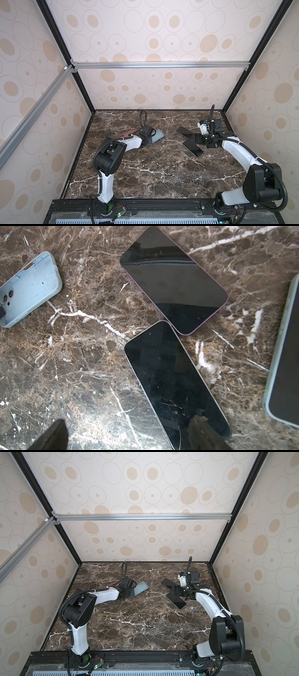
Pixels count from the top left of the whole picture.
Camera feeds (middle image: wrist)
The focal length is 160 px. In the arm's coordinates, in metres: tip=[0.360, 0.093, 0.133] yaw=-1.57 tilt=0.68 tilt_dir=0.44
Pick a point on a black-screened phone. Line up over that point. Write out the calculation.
Black-screened phone: at (175, 382)
Going straight down, the gripper lands at: (156, 391)
Gap right in the image ≈ 0.022 m
Gap up in the image ≈ 0.011 m
Image right, in the arm's axes = (cos(yaw), sin(yaw)) = (cos(-1.57), sin(-1.57)) = (0.001, -1.000)
Image up, in the arm's axes = (-sin(yaw), cos(yaw)) = (1.000, 0.001)
Move = gap right × image right + gap up × image up = 0.022 × (0.001, -1.000) + 0.011 × (1.000, 0.001) = (0.011, -0.022) m
New position = tip + move = (0.360, 0.093) + (0.011, -0.022) = (0.371, 0.071) m
Length of the move = √(0.011² + (-0.022)²) = 0.025 m
Already lined up (within 0.02 m)? 0.025 ≥ 0.02, so no
